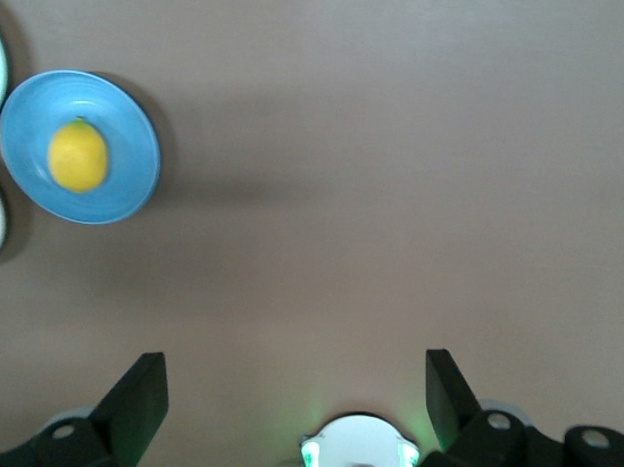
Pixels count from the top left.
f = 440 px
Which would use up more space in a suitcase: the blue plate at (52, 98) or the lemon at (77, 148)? the blue plate
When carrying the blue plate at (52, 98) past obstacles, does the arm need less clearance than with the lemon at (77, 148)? no
